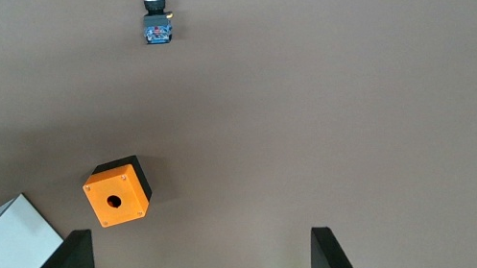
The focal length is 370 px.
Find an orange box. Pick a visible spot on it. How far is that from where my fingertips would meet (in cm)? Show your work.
Where the fingertips would meet: at (202, 234), depth ≈ 16.4 cm
Orange box: at (116, 189), depth ≈ 55.4 cm
Ahead = object depth - fingertip depth = 55.4 - 16.4 = 39.0 cm
Right of the fingertips ≈ -15.4 cm
Down from the fingertips ≈ 7.5 cm
Straight-line distance = sqrt(ahead^2 + right^2 + down^2) = sqrt(39.0^2 + (-15.4)^2 + 7.5^2) = 42.6 cm
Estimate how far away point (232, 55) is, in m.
0.55
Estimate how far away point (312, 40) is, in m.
0.55
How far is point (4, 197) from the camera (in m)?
0.63
